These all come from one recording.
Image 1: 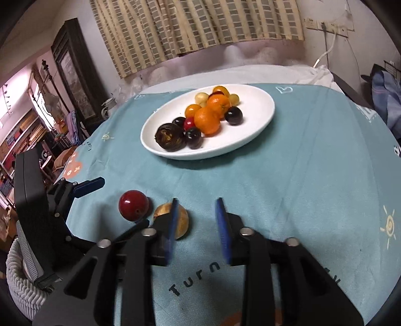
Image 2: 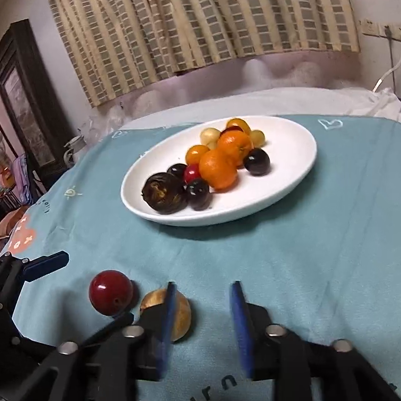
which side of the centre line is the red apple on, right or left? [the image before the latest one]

Left

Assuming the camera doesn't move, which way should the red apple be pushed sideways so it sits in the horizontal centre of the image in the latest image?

Right

